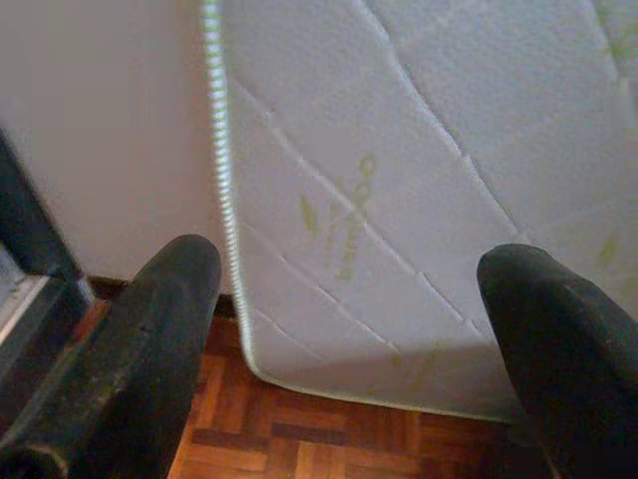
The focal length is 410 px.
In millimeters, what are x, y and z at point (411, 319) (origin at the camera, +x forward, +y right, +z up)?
(423, 94, -82)

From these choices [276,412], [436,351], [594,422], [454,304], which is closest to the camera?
[594,422]

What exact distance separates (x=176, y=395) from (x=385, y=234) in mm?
278

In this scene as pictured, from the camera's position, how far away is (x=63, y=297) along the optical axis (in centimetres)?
65.6

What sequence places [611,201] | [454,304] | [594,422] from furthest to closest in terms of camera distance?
1. [454,304]
2. [611,201]
3. [594,422]

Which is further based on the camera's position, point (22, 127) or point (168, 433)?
point (22, 127)

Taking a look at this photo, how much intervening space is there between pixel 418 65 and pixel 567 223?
17.3 centimetres

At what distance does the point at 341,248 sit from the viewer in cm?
35.8

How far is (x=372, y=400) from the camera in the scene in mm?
606

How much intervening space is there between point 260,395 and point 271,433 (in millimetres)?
60

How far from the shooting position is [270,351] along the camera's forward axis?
20.84 inches

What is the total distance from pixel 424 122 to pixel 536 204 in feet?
0.361

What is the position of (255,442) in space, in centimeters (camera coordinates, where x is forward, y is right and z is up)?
(60.2, -10.0, -30.1)

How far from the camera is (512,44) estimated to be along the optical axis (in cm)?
21.7

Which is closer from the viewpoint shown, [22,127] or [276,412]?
[22,127]

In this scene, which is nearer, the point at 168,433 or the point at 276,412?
the point at 168,433

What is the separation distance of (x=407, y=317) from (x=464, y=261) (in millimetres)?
102

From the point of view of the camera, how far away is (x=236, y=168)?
0.308 m

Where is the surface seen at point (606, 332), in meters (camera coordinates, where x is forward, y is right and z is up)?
(0.063, 0.045, -0.014)

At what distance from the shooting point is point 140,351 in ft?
0.202

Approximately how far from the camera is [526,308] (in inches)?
3.18

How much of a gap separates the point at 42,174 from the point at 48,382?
0.521 m

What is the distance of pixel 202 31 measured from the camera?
236mm
